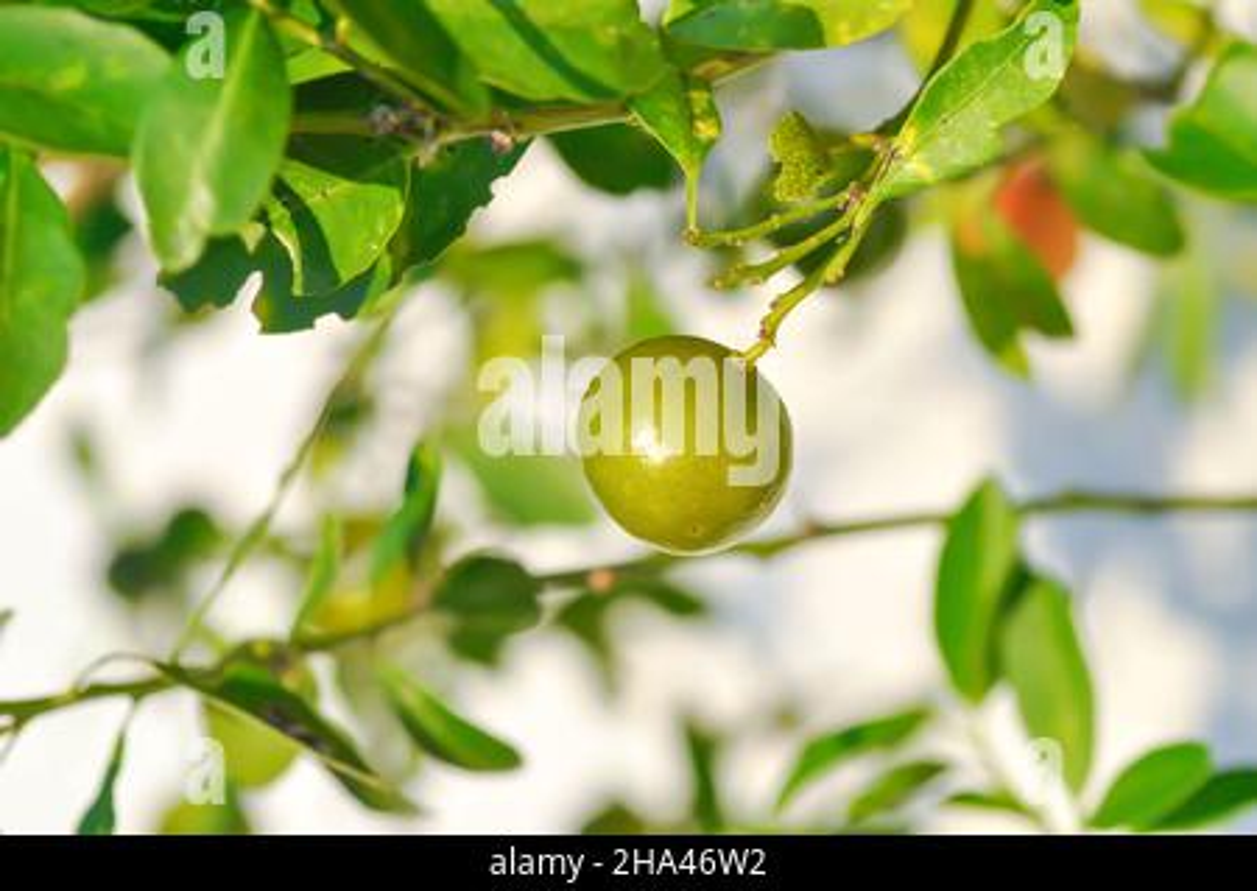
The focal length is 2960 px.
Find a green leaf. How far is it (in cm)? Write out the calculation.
Position in the image: (291, 724)
Opposite edges: (160, 666), (414, 808)
Size in pixels = sqrt((414 - 160)^2 + (808 - 666)^2) = 291 px
True size ≈ 4.9 cm
Distance = focal length * true size / size in pixels = 2960 * 4.9 / 291 = 49.8 cm
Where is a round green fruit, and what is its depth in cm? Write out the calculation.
Position in the image: (685, 445)
Opposite edges: (610, 361), (758, 523)
Size in pixels = sqrt((758 - 610)^2 + (523 - 361)^2) = 219 px
True size ≈ 3.3 cm
Distance = focal length * true size / size in pixels = 2960 * 3.3 / 219 = 44.6 cm
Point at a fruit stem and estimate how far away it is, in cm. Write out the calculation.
Position in the image: (763, 224)
Opposite edges: (691, 244), (844, 199)
Size in pixels = sqrt((844 - 691)^2 + (244 - 199)^2) = 159 px
True size ≈ 2.3 cm
Distance = focal length * true size / size in pixels = 2960 * 2.3 / 159 = 42.8 cm
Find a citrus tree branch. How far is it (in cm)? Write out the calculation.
Position in the image: (283, 487)
Opposite edges: (174, 660), (392, 314)
Size in pixels = sqrt((392 - 174)^2 + (660 - 314)^2) = 409 px
True size ≈ 7.2 cm
Distance = focal length * true size / size in pixels = 2960 * 7.2 / 409 = 52.1 cm
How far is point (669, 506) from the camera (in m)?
0.443
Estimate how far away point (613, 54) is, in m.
0.396
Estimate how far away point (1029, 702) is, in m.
0.568
